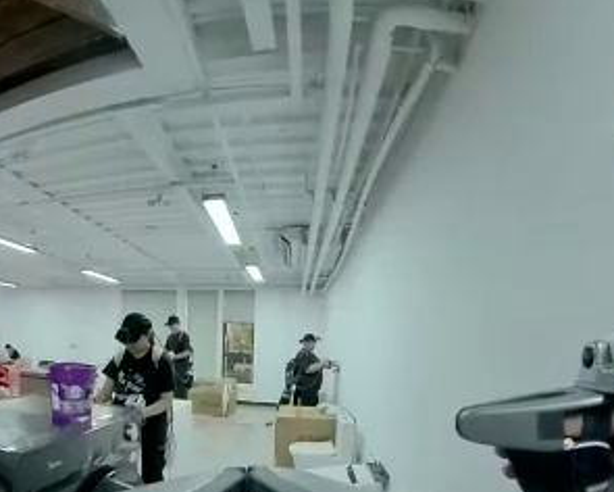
Q1. please estimate depth for the point at x=427, y=451
(Unit: cm)
A1. approximately 135 centimetres

Q2. The purple cup at x=69, y=392 is how far from the point at x=373, y=370, in cm?
A2. approximately 236 centimetres

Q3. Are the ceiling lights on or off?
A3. Switched on

Q4. distance camera the point at x=213, y=405
(Unit: cm)
A4. approximately 445 centimetres

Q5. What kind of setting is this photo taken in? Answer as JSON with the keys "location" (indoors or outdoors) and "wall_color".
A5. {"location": "indoors", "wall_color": "white"}

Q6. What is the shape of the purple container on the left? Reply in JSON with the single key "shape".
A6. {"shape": "round bucket, wider at the top than at the bottom"}

